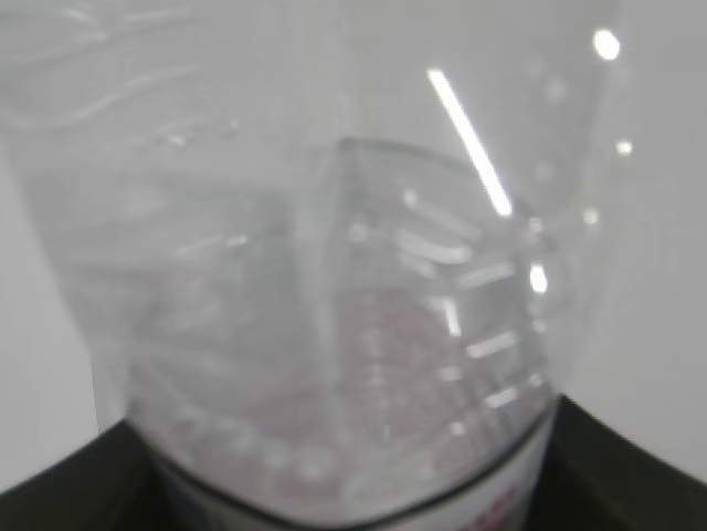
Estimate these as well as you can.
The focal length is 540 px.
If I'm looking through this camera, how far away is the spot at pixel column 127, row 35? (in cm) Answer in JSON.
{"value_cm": 39.7}
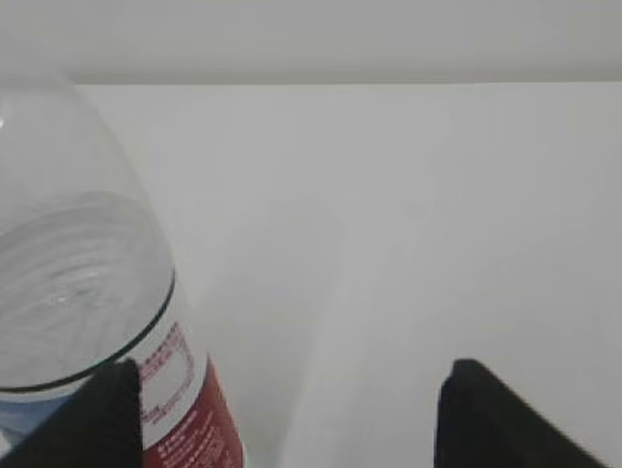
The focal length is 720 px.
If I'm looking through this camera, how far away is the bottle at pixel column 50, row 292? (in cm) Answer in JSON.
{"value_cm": 16.3}
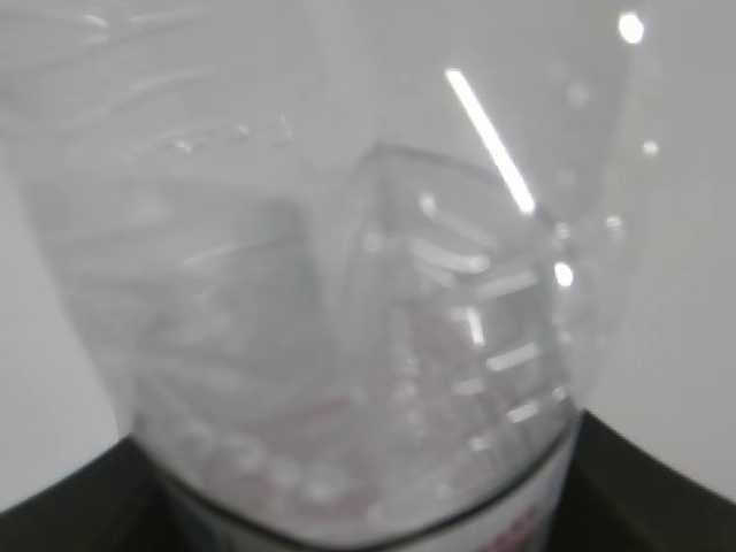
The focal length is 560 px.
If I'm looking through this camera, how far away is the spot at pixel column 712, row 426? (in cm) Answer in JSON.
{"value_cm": 30.8}
